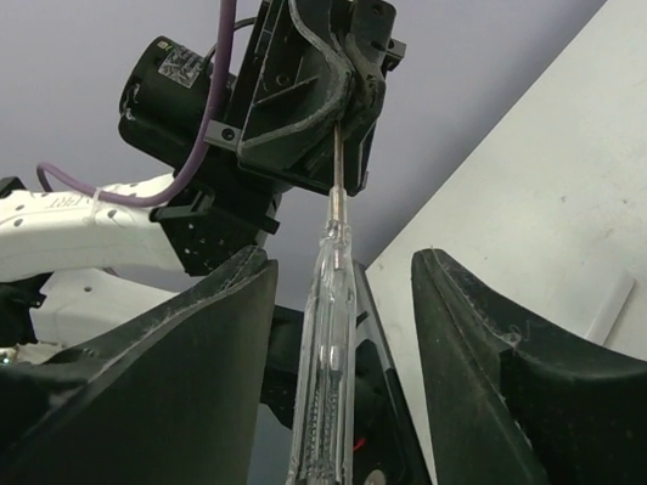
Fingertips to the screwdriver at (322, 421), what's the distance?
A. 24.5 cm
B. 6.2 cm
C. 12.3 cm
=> B
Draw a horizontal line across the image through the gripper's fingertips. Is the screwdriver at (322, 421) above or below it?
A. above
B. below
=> B
